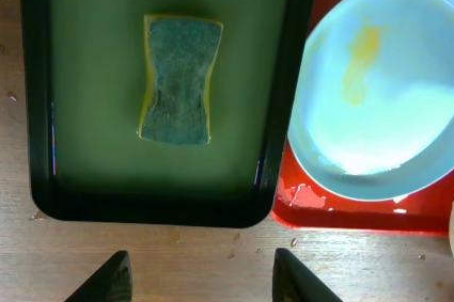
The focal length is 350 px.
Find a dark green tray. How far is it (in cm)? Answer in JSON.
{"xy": [178, 199], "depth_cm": 30.7}
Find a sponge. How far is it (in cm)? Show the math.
Pixel: (181, 37)
Opposite edges: (175, 143), (184, 17)
Size in pixels = sqrt((184 - 175)^2 + (143 - 17)^2) = 126 px
True size: about 9.1 cm
Distance = focal length * true size / size in pixels = 350 * 9.1 / 126 = 25.3 cm
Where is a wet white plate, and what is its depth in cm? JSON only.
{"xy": [404, 60], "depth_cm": 28.9}
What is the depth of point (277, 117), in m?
0.279
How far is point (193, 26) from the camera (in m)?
0.241
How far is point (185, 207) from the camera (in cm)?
30.6
